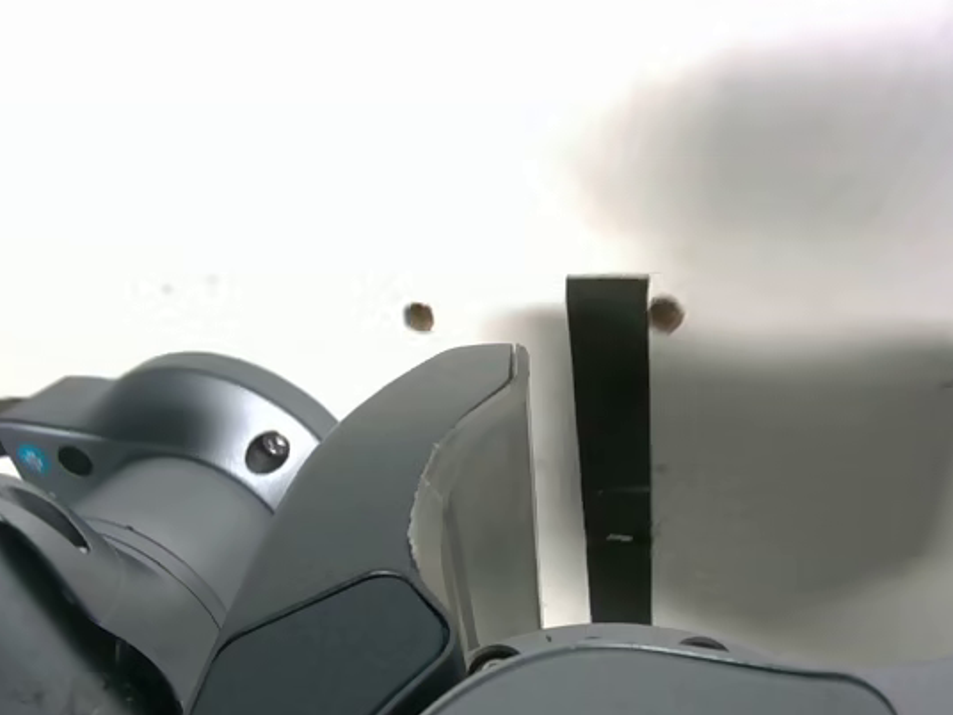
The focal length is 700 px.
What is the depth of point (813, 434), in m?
0.18
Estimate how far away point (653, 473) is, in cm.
19.4
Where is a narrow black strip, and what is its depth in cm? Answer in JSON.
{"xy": [605, 305], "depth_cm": 17.1}
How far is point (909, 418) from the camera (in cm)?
16.8
